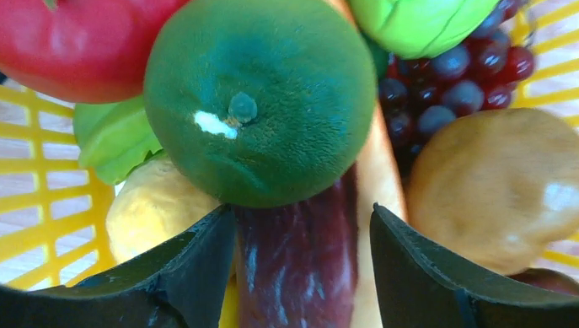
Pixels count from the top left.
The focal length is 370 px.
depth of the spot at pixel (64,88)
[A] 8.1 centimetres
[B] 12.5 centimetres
[B] 12.5 centimetres
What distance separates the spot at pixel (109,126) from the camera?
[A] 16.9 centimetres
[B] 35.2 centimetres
[A] 16.9 centimetres
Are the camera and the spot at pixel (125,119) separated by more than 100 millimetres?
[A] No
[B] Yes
[B] Yes
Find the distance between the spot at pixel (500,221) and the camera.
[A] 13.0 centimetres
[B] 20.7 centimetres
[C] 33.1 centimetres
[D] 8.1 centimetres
[A] 13.0 centimetres
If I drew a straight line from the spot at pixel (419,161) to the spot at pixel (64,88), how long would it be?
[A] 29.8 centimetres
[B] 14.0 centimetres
[B] 14.0 centimetres
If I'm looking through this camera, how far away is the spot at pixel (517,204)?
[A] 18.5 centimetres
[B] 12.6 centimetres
[B] 12.6 centimetres
